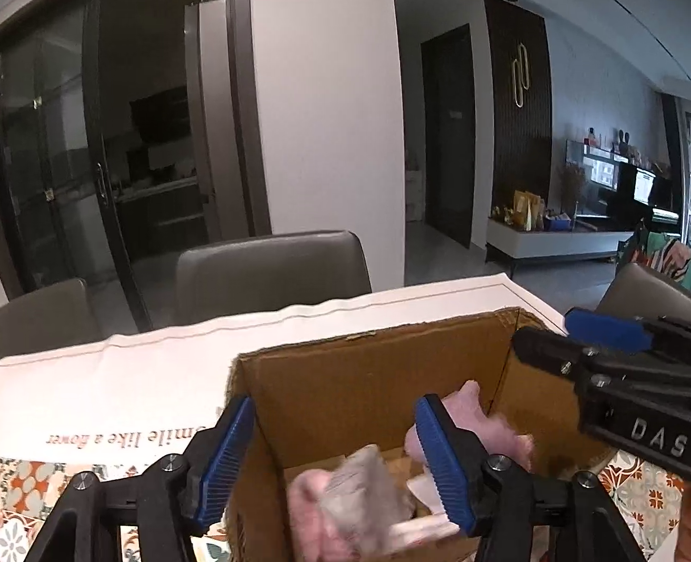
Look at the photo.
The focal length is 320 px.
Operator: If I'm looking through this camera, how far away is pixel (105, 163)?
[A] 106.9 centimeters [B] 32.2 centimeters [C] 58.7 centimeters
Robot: A
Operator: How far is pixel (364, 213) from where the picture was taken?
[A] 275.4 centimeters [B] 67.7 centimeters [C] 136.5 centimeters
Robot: C
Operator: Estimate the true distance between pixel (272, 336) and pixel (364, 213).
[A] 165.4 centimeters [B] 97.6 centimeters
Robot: B
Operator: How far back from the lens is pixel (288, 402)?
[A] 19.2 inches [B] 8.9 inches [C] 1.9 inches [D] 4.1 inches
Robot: B
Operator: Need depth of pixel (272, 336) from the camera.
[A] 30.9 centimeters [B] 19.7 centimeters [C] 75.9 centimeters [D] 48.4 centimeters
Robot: D
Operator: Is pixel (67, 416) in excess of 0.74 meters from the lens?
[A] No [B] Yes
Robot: A
